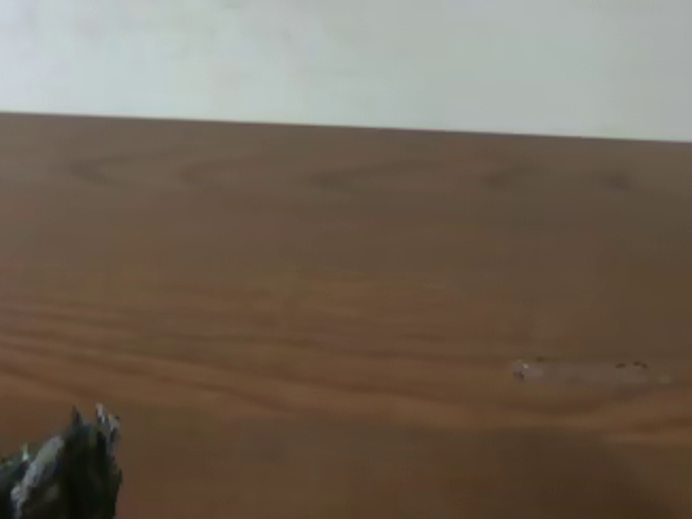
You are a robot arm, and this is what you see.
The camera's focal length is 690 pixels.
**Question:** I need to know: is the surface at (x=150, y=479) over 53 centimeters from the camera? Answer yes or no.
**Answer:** No.

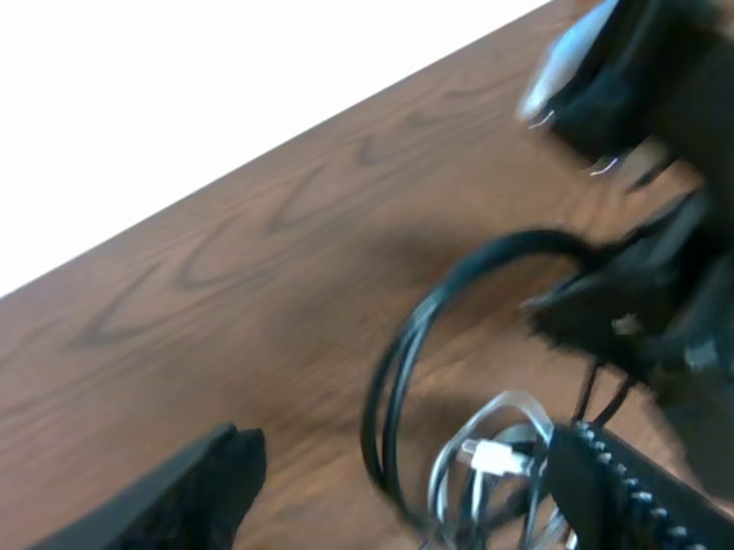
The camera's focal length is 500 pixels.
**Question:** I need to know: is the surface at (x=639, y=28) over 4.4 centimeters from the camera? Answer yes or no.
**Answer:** Yes.

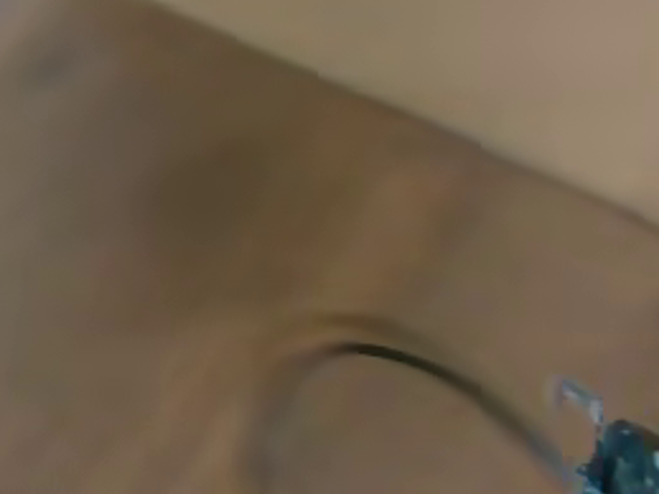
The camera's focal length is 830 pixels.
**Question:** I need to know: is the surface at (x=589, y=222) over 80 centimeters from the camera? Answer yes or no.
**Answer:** No.

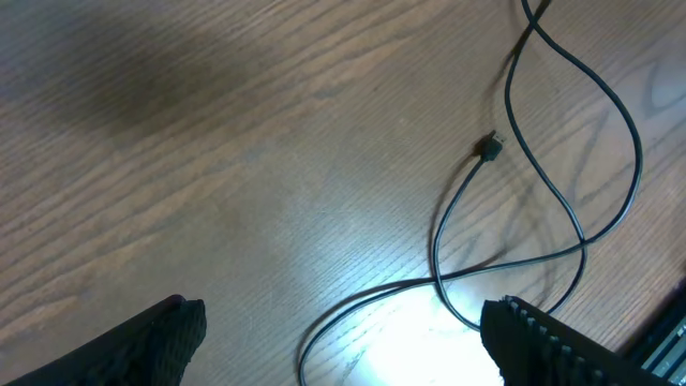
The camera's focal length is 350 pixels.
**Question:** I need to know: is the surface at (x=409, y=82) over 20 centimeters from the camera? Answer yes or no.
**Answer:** Yes.

